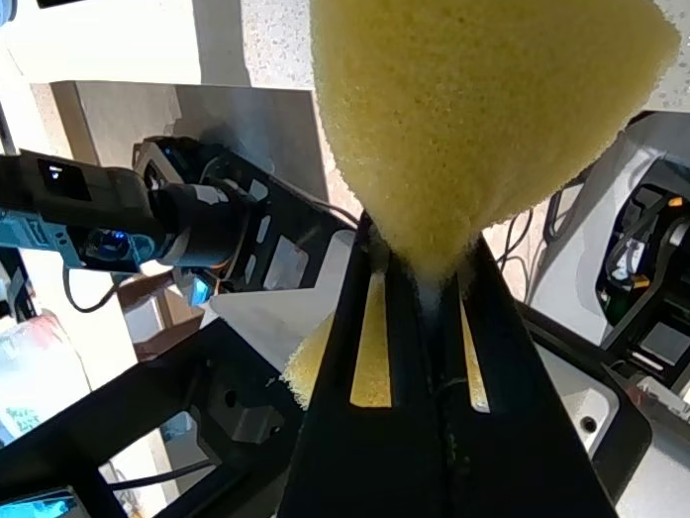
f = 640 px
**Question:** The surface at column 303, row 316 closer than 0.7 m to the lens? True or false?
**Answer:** True.

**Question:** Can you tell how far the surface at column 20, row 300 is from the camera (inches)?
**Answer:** Around 78.1 in.

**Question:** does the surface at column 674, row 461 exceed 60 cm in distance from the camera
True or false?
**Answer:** False.

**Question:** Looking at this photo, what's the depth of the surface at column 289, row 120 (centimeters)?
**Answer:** Around 205.3 cm.

